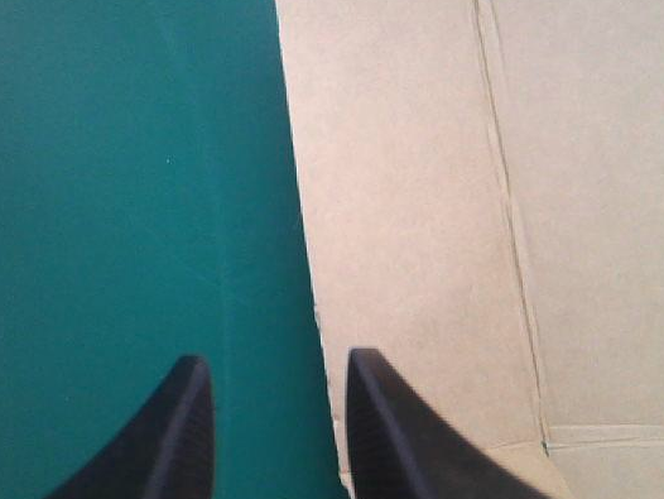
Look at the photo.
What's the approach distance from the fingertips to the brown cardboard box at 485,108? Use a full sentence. The forward offset of the brown cardboard box at 485,108 from the gripper's fingertips along the gripper's axis is 9.2in.
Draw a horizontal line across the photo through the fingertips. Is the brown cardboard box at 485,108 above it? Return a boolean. True.
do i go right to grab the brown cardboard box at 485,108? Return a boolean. True
